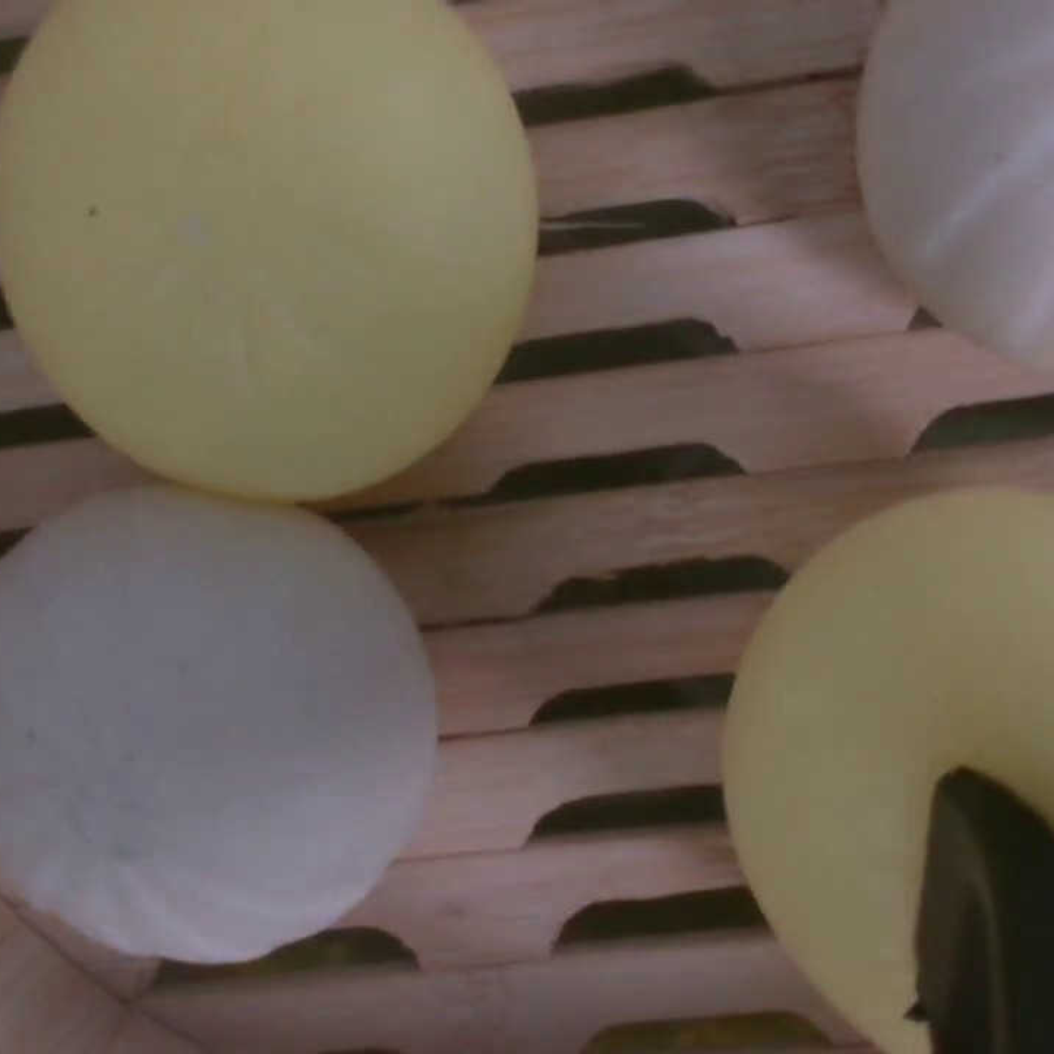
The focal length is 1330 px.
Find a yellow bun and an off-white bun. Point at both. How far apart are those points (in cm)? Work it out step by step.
Yellow bun: pixel (264, 210), depth ~ 12.0 cm
Off-white bun: pixel (192, 693), depth ~ 12.7 cm
Difference in the image plane ~ 4.5 cm
Depth difference = 12.7 - 12.0 = 0.7 cm
Distance = sqrt(difference in the image plane**2 + depth difference**2) = sqrt(4.5**2 + 0.7**2) = 4.6 cm
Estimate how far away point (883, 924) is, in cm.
11.2
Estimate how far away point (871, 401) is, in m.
0.153
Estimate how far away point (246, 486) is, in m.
0.133
